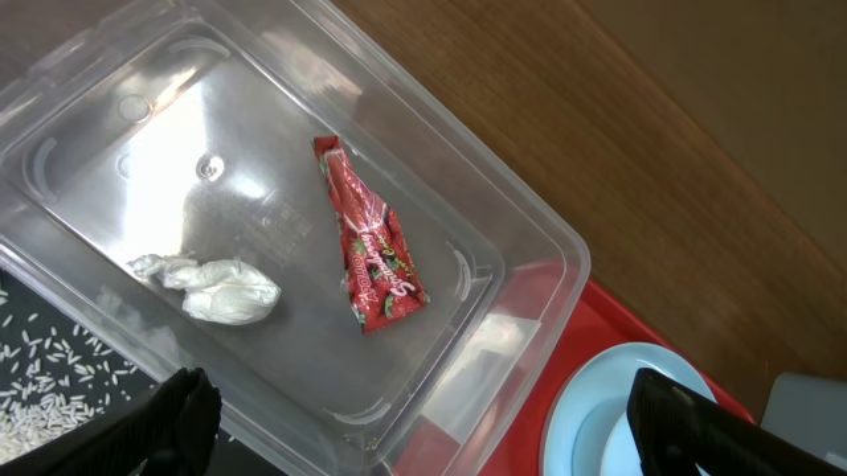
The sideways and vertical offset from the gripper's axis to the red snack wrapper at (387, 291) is 26 mm left and 90 mm down.
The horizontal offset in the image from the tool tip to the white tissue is 111 mm left.
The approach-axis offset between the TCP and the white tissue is 137 mm.
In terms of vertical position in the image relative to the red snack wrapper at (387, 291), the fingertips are further down.
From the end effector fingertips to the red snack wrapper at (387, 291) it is 203 mm.
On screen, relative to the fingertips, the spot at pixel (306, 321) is higher.
